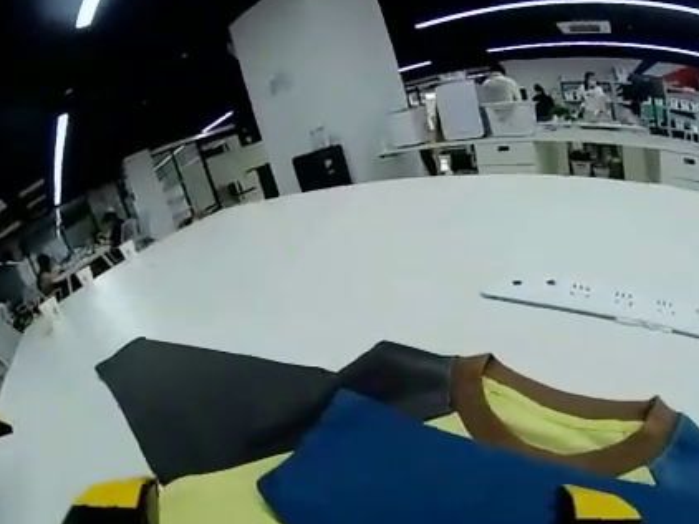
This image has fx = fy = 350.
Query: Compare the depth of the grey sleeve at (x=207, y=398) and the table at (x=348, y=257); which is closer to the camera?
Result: Closer: the grey sleeve
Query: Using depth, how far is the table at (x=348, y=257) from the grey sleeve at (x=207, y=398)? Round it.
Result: It's about 28 centimetres.
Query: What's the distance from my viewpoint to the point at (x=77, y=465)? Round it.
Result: Looks like 20 centimetres.
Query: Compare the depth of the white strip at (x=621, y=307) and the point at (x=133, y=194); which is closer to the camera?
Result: It looks like the white strip at (x=621, y=307) is nearer.
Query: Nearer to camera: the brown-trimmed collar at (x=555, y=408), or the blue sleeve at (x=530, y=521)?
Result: The blue sleeve.
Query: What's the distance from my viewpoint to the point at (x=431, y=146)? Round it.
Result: 218 centimetres, roughly.
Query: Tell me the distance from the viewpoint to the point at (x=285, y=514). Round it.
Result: 14 centimetres, roughly.
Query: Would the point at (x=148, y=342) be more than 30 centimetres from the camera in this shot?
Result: yes
